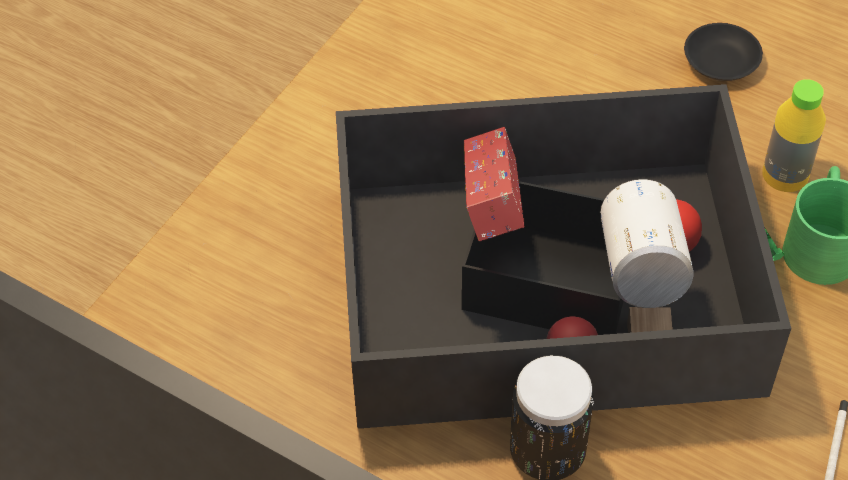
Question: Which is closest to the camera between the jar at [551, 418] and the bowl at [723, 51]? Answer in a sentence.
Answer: Of the two, the jar at [551, 418] and the bowl at [723, 51], the one nearest the camera is the jar.

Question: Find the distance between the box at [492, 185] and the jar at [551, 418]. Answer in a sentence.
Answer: The 3D distance between the box at [492, 185] and the jar at [551, 418] comes to 0.23 m.

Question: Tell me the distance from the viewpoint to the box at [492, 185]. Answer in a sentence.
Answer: Along the camera's viewing axis, the box at [492, 185] is 1.45 m out.

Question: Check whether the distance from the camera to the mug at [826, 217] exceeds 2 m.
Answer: No

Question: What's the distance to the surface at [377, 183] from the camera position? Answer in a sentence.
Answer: The surface at [377, 183] has a depth from the camera of 1.66 m.

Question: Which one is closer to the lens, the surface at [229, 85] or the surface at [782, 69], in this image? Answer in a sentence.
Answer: Comparing the surface at [229, 85] and the surface at [782, 69], the smaller distance from the camera belongs to the surface at [782, 69].

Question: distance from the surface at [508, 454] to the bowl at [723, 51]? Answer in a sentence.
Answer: The actual distance between the surface at [508, 454] and the bowl at [723, 51] is close to 0.58 m.

